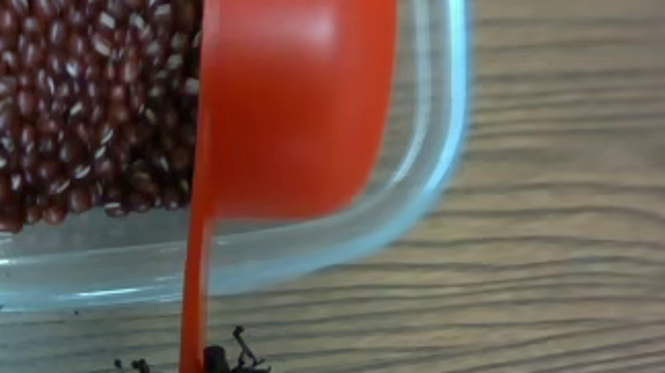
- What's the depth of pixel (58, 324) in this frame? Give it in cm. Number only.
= 20.5
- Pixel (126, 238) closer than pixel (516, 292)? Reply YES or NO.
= YES
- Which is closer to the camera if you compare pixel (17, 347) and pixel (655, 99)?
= pixel (17, 347)
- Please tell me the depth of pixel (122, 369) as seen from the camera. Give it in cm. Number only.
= 21.4
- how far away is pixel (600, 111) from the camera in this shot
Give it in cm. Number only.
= 27.3
